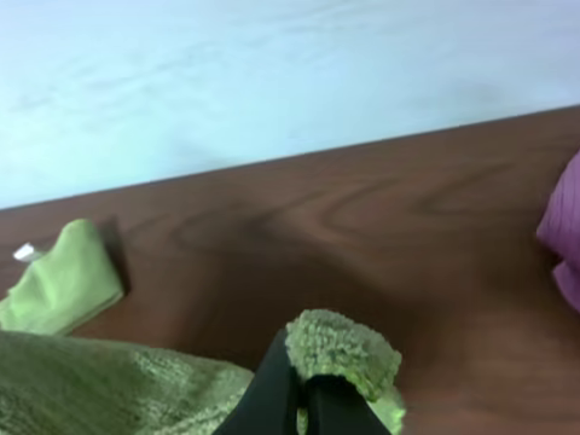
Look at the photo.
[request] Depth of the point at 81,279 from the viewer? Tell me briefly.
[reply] Close to 479 mm.
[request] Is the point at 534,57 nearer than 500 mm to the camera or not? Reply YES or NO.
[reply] YES.
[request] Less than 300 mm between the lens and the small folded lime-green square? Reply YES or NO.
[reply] NO.
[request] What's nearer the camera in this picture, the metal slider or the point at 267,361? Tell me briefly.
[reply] I can't find the metal slider in this picture.
